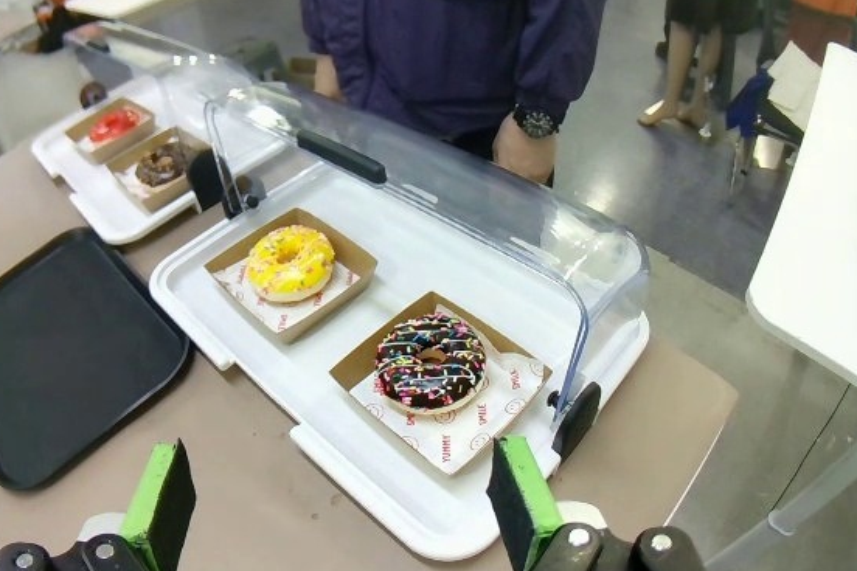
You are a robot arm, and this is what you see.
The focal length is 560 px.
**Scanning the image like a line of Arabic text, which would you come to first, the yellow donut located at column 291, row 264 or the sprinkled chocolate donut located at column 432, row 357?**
The sprinkled chocolate donut.

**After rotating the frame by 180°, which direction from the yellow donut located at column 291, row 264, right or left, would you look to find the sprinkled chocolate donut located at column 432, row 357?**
Left.

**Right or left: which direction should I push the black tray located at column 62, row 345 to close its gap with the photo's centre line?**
Right.

